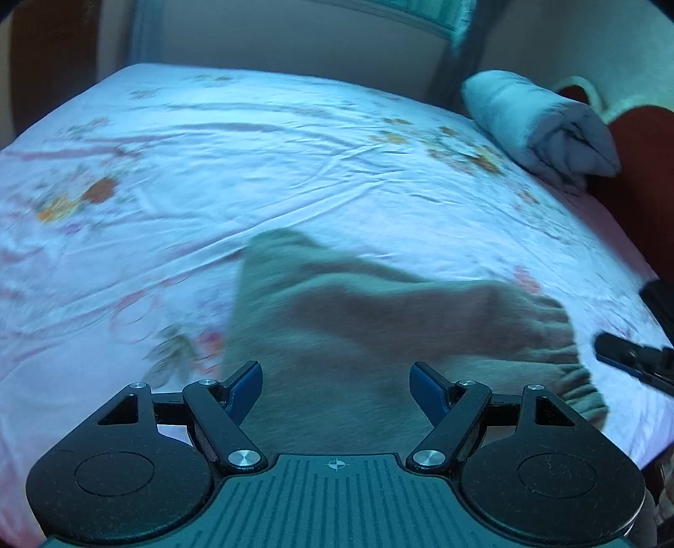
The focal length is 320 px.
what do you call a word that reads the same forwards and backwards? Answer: it's called a palindrome.
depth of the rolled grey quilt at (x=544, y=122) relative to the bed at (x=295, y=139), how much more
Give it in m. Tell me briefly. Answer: I'd say 0.178 m.
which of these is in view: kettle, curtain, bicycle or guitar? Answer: curtain
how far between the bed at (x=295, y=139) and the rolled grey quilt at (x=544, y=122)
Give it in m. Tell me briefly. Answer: Just about 0.756 m.
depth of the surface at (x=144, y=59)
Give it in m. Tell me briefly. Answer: 1.004 m.
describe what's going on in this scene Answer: a black gripper with blue pads is in front of a bed covered with a pale floral sheet. a soft grey-brown garment with a gathered edge lies on the bed near the gripper. behind it there's a rolled-up quilt by a dark red headboard, and a curtained window at the back.
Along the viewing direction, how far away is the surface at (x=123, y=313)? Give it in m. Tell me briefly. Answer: It's roughly 0.220 m from the lens.
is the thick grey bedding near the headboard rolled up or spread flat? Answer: rolled
